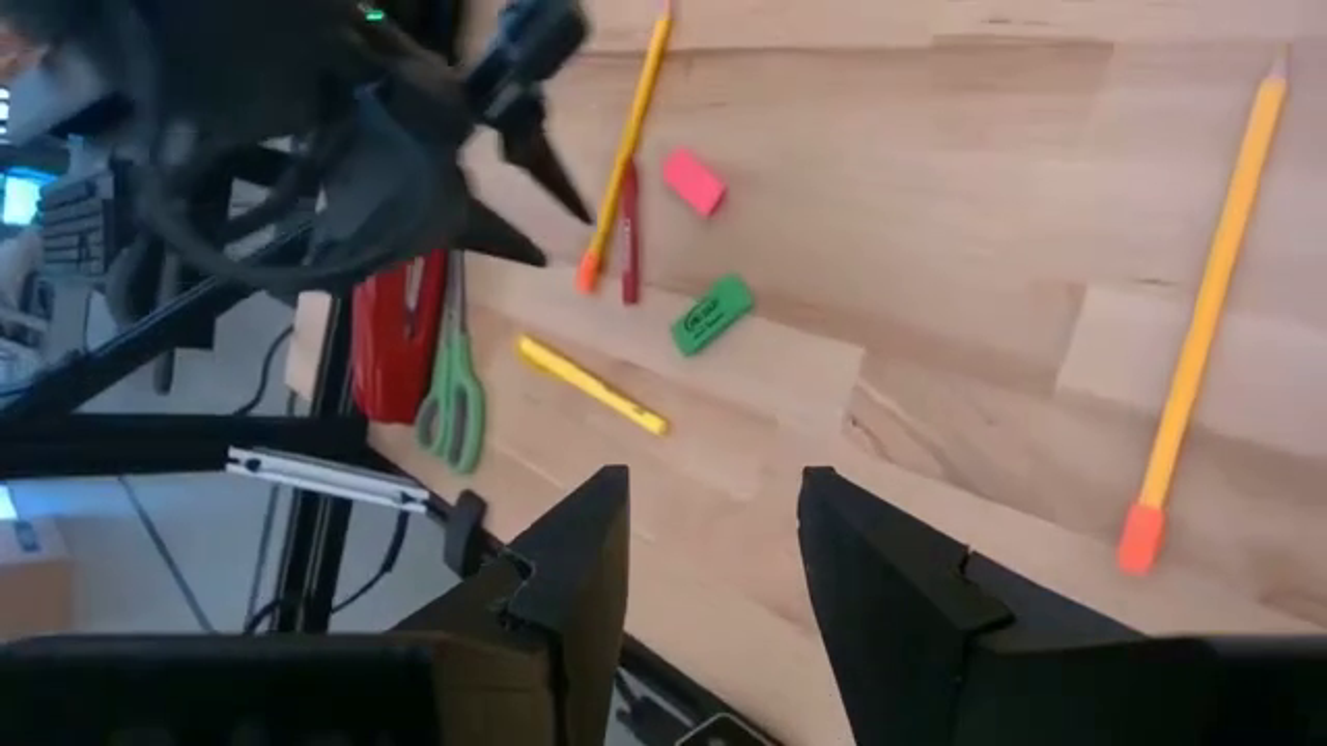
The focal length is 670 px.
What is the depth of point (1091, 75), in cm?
26.2
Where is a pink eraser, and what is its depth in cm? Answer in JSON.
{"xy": [689, 177], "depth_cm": 37.8}
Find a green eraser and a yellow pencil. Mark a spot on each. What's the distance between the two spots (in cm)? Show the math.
Green eraser: at (726, 303), depth ≈ 35.7 cm
Yellow pencil: at (1145, 525), depth ≈ 23.7 cm
Offset across the image ≈ 16.5 cm
Depth offset = 35.7 − 23.7 = 12.0 cm
Total distance = √(offset across the image² + depth offset²) = √(16.5² + 12.0²) = 20.4 cm
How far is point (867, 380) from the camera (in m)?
0.311
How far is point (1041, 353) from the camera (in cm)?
26.7
